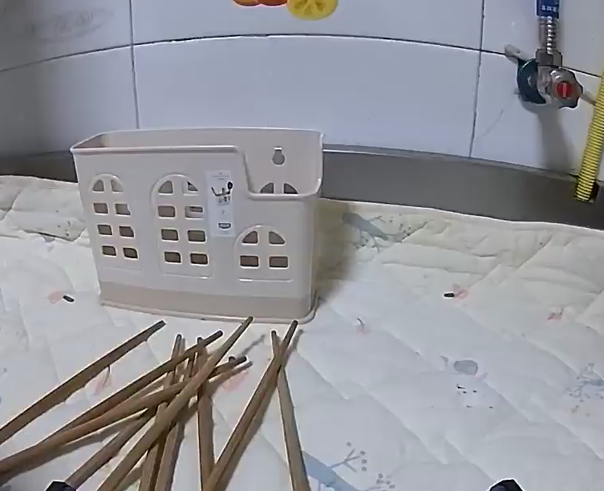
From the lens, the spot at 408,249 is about 46.0 centimetres away.
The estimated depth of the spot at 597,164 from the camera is 42.7 centimetres.
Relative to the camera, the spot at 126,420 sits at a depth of 28.5 centimetres.
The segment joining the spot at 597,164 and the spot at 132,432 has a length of 47.2 centimetres.
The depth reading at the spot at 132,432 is 27.6 centimetres.
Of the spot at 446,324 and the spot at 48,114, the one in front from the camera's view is the spot at 446,324.
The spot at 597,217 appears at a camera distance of 43.9 centimetres.
